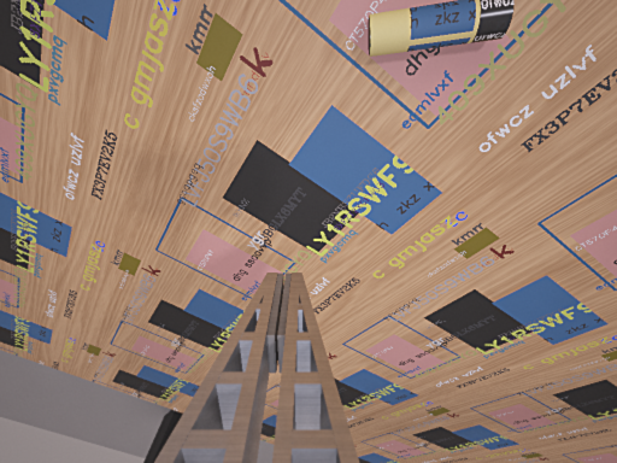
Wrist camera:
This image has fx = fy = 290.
> displacement to the battery near (438, 25), fingertip origin, gripper axes
right 5.8 cm, up 9.8 cm, forward 2.5 cm
> displacement to the point at (341, 60), fingertip origin, gripper axes
right 2.5 cm, up 9.0 cm, forward 4.6 cm
> displacement to the point at (297, 98), fingertip origin, gripper axes
right 0.4 cm, up 7.5 cm, forward 5.2 cm
> displacement to the point at (387, 446), fingertip origin, gripper axes
right 12.5 cm, down 38.3 cm, forward 16.2 cm
